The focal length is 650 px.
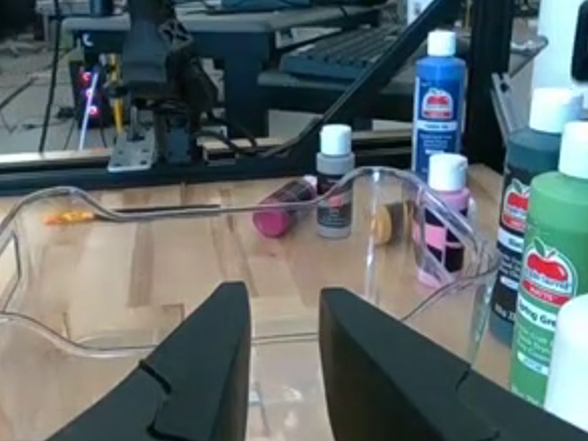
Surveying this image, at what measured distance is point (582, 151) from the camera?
1.059 feet

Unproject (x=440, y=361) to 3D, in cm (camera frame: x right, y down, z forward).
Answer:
(1.7, 1.6, 7.9)

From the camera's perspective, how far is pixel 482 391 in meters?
0.072

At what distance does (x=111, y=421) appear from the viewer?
6.1 centimetres

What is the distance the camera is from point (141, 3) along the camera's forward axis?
0.641m

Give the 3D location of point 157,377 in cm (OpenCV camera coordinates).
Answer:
(-1.5, 1.7, 7.1)

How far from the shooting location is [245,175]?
0.733m

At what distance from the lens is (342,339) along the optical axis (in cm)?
9.0

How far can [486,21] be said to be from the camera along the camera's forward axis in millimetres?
721

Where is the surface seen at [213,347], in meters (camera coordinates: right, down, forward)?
(-0.010, 0.016, 0.080)

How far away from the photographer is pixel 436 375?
0.075 meters

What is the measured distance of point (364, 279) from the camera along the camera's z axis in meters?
0.437
